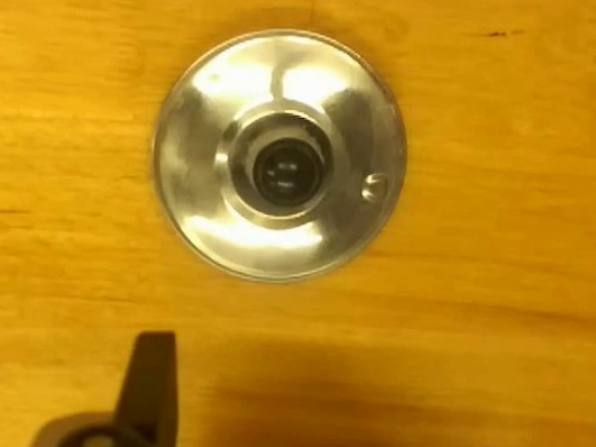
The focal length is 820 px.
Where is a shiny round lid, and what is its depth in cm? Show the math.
Location: (278, 146)
Edges: (166, 212), (392, 99)
Size in the image = sqrt((392 - 166)**2 + (212 - 99)**2) = 253 px
Real size ~ 9.3 cm
Distance = focal length * real size / size in the image = 820 * 9.3 / 253 = 30.1 cm
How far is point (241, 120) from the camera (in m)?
0.300
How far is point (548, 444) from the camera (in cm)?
36.1
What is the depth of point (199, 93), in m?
0.299
